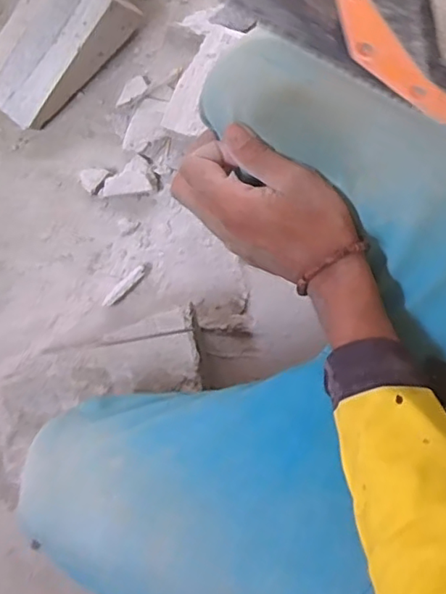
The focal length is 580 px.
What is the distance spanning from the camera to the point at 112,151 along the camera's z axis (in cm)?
73.1

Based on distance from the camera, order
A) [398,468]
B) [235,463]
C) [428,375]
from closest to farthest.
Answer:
[398,468]
[428,375]
[235,463]

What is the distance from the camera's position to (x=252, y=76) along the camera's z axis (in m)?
0.361

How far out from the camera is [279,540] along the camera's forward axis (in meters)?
0.420

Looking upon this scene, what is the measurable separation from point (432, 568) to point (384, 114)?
0.255 metres

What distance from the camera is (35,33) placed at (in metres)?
0.674

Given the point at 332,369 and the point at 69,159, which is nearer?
the point at 332,369

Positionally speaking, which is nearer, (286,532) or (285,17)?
(285,17)

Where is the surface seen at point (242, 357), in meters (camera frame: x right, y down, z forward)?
(0.025, 0.067, 0.699)

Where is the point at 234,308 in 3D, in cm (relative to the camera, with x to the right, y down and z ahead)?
(1.6, 1.0, 69.8)

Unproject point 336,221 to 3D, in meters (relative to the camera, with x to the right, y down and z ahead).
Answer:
(0.073, -0.049, 0.361)

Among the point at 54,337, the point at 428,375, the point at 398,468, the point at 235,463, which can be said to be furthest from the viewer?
the point at 54,337

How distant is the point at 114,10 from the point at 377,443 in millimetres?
581

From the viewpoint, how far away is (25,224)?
72.9 centimetres

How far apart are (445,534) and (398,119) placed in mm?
238

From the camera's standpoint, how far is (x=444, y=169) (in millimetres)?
351

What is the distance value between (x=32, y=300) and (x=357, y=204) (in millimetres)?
472

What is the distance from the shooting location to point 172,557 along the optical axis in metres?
0.435

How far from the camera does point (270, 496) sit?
0.430 m

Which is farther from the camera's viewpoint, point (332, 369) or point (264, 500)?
point (264, 500)

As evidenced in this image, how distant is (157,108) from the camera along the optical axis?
0.721 meters

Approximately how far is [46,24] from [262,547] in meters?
0.605

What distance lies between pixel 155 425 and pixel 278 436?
98 millimetres
